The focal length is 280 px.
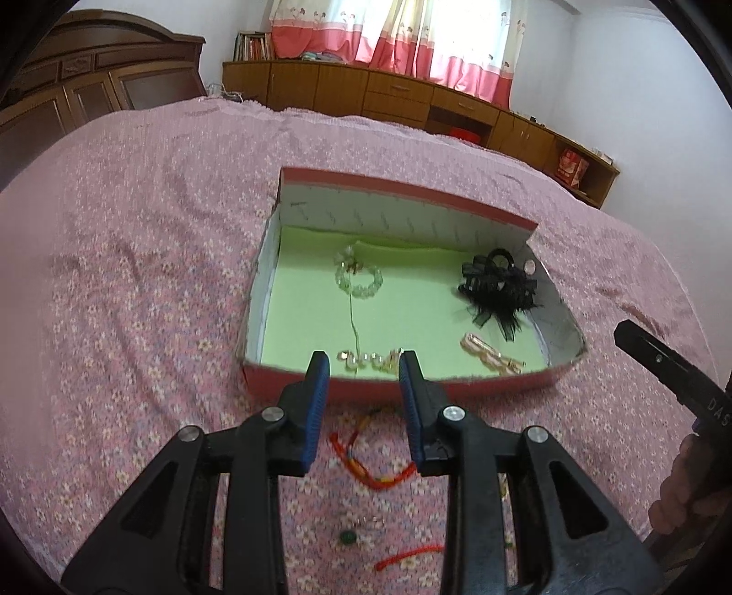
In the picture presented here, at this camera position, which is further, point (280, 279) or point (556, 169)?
point (556, 169)

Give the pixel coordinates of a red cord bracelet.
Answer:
(370, 482)

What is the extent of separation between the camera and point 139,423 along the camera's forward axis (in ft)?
0.408

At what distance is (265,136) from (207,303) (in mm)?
444

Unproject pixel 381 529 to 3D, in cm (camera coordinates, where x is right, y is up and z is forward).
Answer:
(1.2, -13.8, 12.0)

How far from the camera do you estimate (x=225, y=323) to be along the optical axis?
19.4cm

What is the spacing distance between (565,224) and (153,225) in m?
0.716

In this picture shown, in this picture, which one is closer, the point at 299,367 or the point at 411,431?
the point at 411,431

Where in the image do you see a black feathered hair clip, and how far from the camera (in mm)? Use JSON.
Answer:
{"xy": [496, 289], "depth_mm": 257}

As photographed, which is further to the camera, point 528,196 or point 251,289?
point 528,196

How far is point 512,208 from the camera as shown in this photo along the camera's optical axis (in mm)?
464

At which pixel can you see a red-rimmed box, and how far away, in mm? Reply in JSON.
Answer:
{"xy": [475, 208], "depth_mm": 251}

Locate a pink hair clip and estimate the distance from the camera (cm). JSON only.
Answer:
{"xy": [489, 355], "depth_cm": 21.8}

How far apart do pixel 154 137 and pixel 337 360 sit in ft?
1.927

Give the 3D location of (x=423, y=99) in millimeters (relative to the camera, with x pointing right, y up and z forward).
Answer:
(477, 1487, 1767)

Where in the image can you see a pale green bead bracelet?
(359,282)

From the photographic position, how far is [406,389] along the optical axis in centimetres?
8.9

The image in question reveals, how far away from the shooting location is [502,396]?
0.643ft

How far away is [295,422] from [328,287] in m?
0.176

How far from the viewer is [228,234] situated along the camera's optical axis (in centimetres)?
27.1

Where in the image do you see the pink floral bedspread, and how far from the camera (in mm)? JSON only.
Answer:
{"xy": [128, 298], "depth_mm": 187}

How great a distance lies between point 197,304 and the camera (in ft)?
0.662

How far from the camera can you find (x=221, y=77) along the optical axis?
1.484 metres
